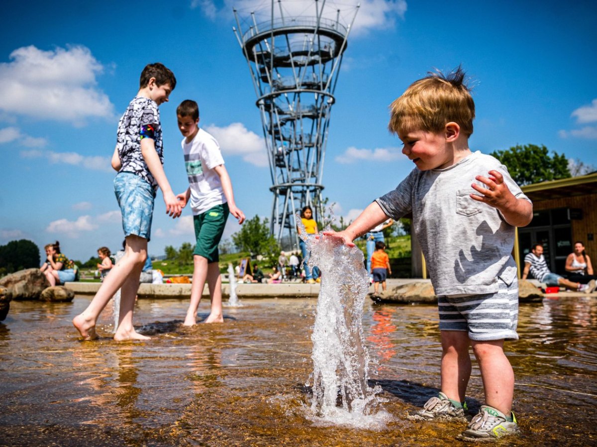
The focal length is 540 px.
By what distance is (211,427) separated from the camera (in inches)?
73.7

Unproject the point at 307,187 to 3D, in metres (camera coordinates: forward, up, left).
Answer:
(48.97, 3.23, -0.79)

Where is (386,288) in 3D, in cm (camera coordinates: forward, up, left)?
(1422, -171, -233)

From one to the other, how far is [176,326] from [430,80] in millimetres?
3733

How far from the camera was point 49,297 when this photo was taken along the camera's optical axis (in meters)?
9.98

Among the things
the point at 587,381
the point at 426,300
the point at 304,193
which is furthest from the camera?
the point at 304,193

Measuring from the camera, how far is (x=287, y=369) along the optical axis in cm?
296

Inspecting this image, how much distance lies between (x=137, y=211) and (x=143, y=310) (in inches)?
152

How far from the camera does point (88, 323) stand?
406cm

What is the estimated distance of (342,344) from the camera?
262 cm

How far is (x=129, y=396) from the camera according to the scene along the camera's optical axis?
7.47 ft

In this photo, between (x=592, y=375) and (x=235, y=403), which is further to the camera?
(x=592, y=375)

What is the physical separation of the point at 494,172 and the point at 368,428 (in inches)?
40.9

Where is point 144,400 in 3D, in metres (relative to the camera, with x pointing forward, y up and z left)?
(2.21, -0.73, 0.63)

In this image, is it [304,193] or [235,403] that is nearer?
[235,403]

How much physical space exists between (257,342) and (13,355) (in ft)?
5.29

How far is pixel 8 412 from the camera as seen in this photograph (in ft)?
6.61

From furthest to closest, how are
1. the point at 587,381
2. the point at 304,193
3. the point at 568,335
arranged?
the point at 304,193, the point at 568,335, the point at 587,381

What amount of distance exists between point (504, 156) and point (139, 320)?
2325 inches

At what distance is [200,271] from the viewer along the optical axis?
5340mm

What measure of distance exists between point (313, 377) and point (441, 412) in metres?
0.70

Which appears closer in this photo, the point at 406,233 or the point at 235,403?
the point at 235,403

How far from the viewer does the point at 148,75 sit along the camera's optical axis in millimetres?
4734
